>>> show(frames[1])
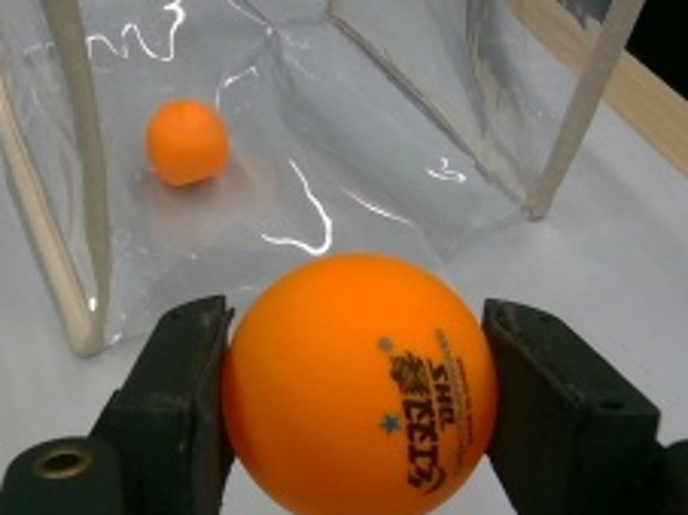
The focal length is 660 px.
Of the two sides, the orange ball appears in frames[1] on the left.
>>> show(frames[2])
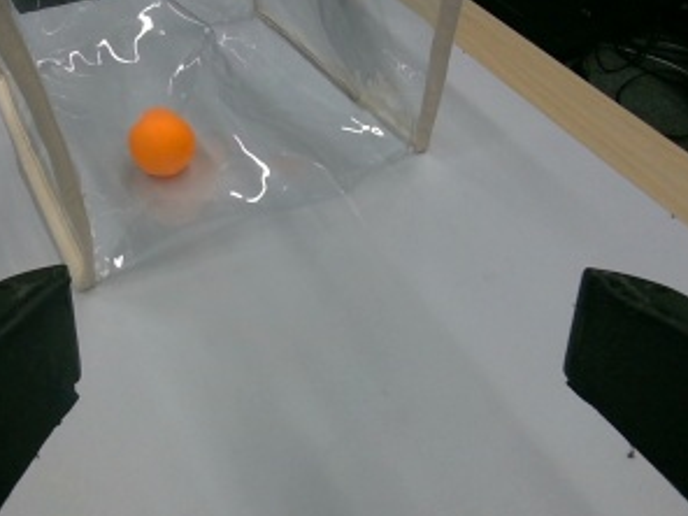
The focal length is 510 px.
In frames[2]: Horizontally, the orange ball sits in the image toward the left.
